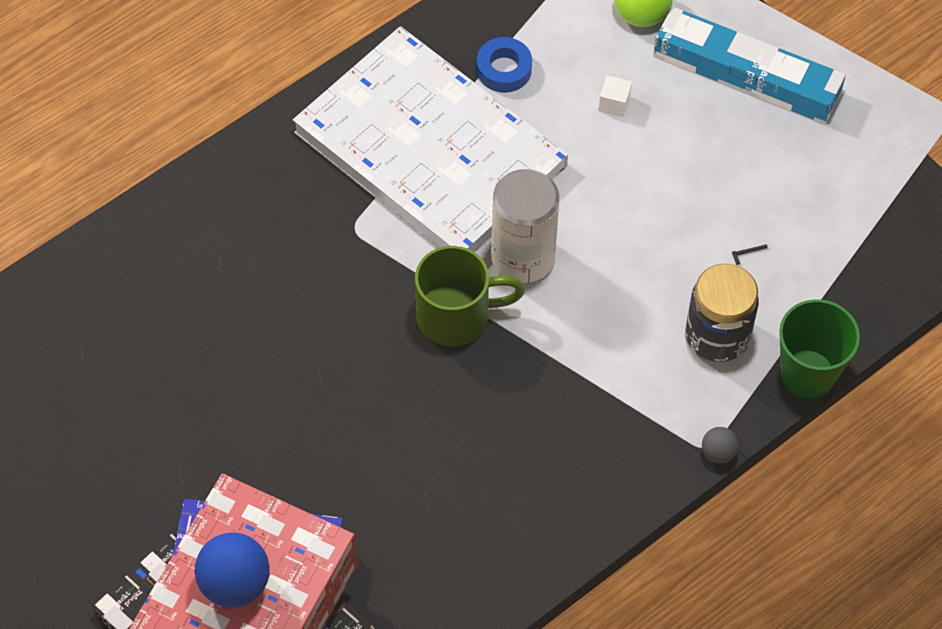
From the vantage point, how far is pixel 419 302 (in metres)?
2.29

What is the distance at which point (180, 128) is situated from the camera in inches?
137.35

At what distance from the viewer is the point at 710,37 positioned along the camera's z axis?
2.47 m

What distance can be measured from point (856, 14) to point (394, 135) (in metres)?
1.39

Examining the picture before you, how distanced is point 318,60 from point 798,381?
1468 mm

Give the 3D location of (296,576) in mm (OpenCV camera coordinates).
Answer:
(-157, 236, 2082)

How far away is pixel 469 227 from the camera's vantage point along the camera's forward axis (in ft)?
7.77

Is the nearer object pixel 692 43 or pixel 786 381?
pixel 786 381

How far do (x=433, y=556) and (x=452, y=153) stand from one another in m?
0.45

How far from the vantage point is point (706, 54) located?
8.080 ft

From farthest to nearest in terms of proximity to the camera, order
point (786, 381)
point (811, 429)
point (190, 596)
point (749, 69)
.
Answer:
point (811, 429), point (749, 69), point (786, 381), point (190, 596)

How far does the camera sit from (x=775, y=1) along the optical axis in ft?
11.84

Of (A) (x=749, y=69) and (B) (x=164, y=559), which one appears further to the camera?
(A) (x=749, y=69)

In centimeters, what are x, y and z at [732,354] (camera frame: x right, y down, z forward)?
(26.2, 4.0, 230.7)

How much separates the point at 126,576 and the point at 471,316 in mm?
422

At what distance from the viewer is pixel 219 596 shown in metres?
2.02

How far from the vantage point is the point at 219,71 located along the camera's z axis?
3539mm
